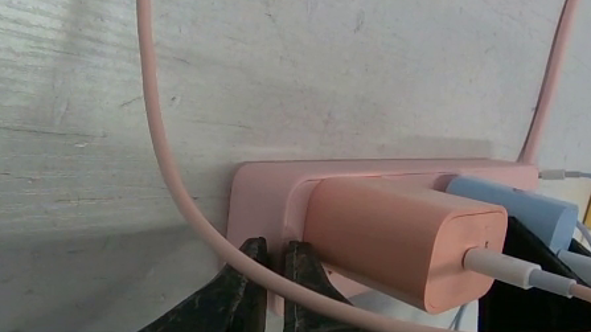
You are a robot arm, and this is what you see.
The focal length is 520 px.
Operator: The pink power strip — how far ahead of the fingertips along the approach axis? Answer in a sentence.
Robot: For the fingertips to be even with the pink power strip, the arm must advance 1.2cm.
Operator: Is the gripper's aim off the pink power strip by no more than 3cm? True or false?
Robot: True.
